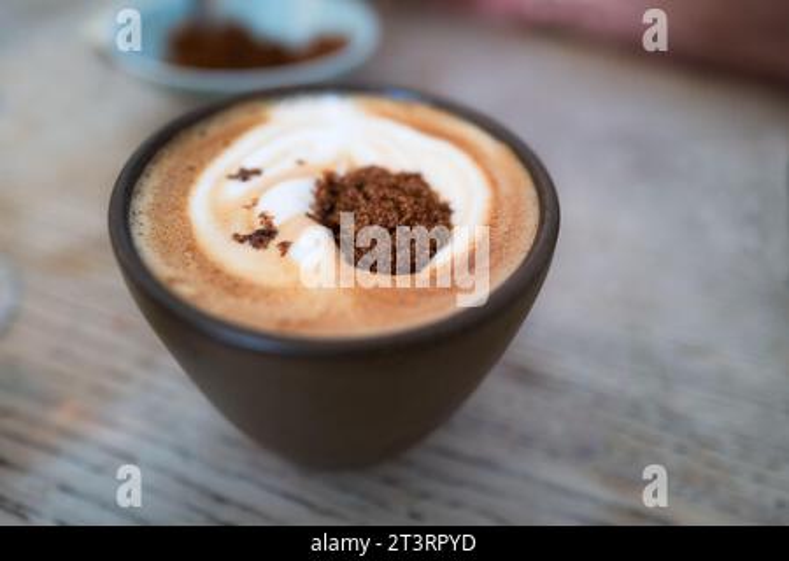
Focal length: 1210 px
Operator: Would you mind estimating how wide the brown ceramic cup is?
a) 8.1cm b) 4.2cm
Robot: a) 8.1cm
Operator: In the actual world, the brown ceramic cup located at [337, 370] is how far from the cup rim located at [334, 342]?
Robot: 0.6cm
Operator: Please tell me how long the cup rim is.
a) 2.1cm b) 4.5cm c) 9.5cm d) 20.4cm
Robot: c) 9.5cm
